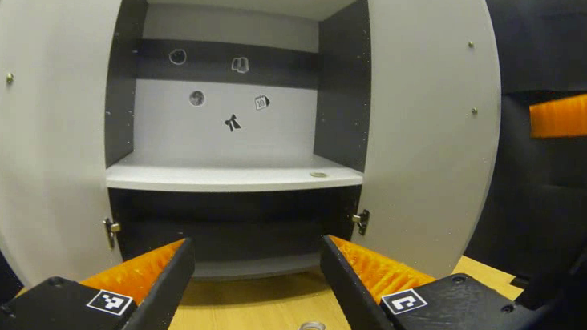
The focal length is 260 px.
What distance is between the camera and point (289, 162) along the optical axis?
0.603 meters

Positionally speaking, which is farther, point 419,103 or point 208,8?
point 208,8

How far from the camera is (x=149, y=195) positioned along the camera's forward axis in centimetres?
56.8

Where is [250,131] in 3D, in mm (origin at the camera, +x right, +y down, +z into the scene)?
(-107, -93, 636)

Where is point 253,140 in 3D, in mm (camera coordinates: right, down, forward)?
(-102, -69, 645)

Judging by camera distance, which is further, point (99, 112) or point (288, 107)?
point (288, 107)

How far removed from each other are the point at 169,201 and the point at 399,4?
695 millimetres

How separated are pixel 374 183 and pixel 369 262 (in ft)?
1.158

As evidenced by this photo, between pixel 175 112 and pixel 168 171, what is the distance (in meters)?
0.217

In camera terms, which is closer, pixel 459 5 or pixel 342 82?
pixel 459 5

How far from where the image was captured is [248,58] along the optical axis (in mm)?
583

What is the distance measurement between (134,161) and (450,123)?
21.65 inches

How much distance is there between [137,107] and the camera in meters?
0.514

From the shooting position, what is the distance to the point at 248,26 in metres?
0.558

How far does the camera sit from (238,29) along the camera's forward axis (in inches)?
21.70

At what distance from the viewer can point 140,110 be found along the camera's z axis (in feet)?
1.703

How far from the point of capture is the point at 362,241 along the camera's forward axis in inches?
19.17
